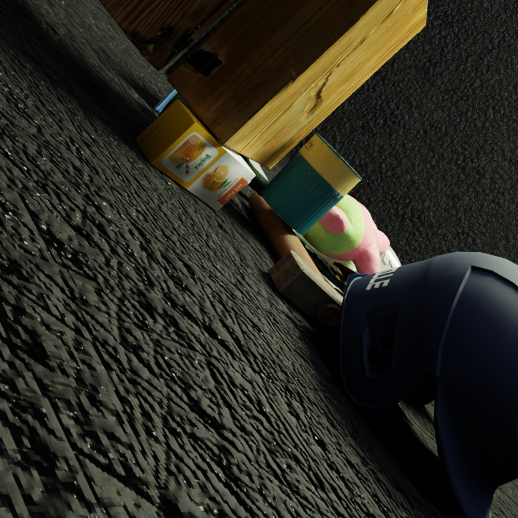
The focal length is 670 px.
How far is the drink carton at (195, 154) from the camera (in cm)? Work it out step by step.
Opposite edges: (154, 120), (235, 195)
Actual size parallel to the image plane ~ 11.4 cm
Size in the image = sqrt((235 - 154)**2 + (195 - 120)**2) = 110 px
Distance from the camera = focal length * actual size / size in the image = 670 * 11.4 / 110 = 69.4 cm
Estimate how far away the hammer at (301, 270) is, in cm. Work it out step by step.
Opposite edges: (249, 206), (340, 322)
Actual size parallel to the image plane ~ 18.6 cm
Size in the image = sqrt((340 - 249)**2 + (322 - 206)**2) = 147 px
Distance from the camera = focal length * actual size / size in the image = 670 * 18.6 / 147 = 84.8 cm
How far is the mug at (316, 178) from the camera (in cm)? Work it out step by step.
Opposite edges: (278, 216), (341, 156)
Actual size parallel to the image plane ~ 11.2 cm
Size in the image = sqrt((341 - 278)**2 + (216 - 156)**2) = 87 px
Distance from the camera = focal length * actual size / size in the image = 670 * 11.2 / 87 = 86.3 cm
